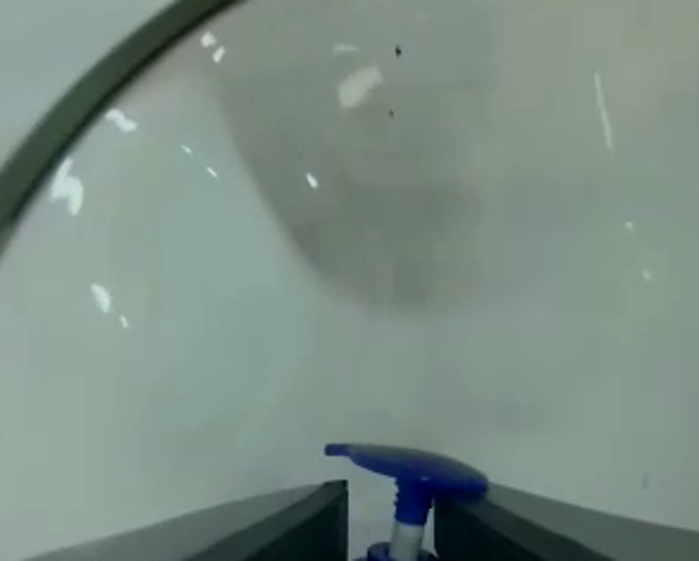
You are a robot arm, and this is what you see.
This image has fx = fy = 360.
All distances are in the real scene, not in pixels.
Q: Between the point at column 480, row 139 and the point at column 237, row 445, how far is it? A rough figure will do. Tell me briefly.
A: Looks like 14 cm.
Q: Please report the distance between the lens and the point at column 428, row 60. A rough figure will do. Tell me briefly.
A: The point at column 428, row 60 sits about 11 cm away.
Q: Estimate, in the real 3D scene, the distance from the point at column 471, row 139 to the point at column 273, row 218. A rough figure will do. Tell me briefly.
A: About 8 cm, straight-line.
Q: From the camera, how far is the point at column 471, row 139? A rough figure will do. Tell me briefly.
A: Its depth is about 12 cm.
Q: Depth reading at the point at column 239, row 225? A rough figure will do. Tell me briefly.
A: About 13 cm from the camera.
